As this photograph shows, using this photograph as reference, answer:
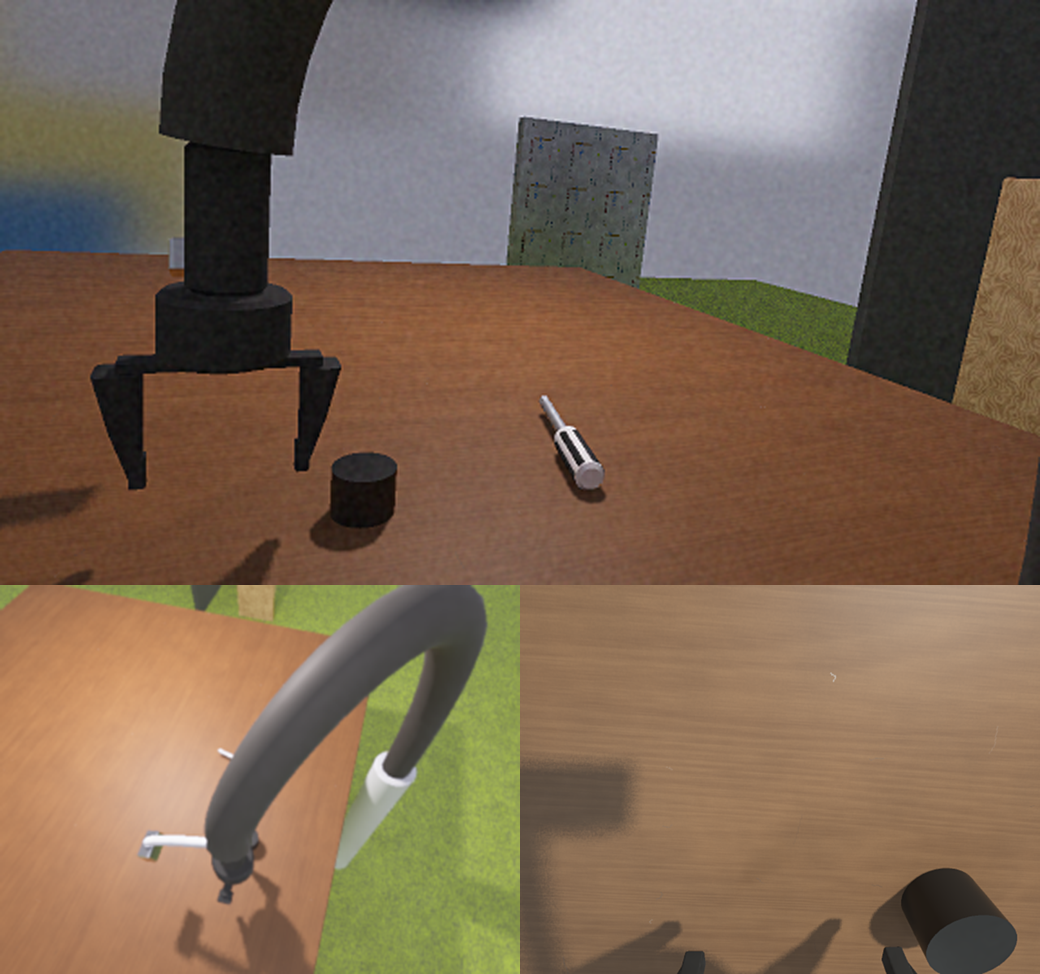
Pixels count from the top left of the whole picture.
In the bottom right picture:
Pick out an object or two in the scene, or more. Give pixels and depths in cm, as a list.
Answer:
- cap [957,922]: 13.1 cm

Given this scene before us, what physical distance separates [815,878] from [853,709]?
8.7cm

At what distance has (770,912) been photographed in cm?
16.7

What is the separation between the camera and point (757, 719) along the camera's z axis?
4.93 inches

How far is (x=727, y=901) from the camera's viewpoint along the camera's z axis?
0.535 feet

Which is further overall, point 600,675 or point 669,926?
point 669,926

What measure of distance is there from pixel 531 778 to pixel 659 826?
57 millimetres

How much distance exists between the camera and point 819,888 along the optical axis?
0.161m

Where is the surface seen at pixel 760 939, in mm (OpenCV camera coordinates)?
(-11, 90, 175)

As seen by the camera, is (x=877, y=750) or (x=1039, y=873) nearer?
(x=877, y=750)

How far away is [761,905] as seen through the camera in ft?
0.541

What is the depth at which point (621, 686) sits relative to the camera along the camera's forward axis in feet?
0.391

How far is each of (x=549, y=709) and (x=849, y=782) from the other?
0.412ft

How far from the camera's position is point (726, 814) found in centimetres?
14.2

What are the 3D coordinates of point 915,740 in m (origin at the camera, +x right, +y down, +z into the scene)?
(0.057, -0.017, 0.130)

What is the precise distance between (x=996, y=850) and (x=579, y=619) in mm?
205

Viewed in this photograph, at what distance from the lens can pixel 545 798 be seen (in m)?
0.137

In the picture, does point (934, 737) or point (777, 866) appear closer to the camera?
point (934, 737)
